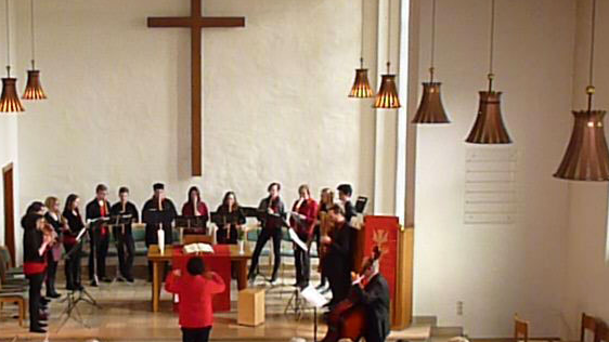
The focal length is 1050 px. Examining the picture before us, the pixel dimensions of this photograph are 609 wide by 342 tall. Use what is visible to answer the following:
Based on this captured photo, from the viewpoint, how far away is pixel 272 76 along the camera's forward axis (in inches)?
606

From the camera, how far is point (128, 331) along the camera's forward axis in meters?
12.1

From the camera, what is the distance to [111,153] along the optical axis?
50.2ft

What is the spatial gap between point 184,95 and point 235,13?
1.39 meters

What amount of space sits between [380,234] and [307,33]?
415cm

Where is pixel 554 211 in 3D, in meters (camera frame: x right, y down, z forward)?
(2.85, 0.47, 12.59)

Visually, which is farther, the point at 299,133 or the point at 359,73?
the point at 299,133

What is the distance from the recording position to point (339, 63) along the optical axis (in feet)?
50.6

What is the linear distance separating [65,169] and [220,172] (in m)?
2.29

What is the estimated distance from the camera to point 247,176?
1560cm

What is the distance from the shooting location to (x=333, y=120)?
613 inches

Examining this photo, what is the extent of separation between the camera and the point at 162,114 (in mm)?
15331

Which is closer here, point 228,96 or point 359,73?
point 359,73

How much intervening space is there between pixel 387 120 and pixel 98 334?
17.9 feet

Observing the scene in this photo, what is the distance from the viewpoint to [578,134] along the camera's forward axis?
686cm

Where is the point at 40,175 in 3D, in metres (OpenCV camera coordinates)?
(-3.87, 0.07, 15.17)

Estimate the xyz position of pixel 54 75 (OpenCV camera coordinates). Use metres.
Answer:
(-3.61, -1.39, 14.98)

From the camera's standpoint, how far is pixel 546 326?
12699mm

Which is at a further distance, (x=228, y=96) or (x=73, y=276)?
(x=228, y=96)

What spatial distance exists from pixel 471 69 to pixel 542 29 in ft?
2.95

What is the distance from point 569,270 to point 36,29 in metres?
7.88
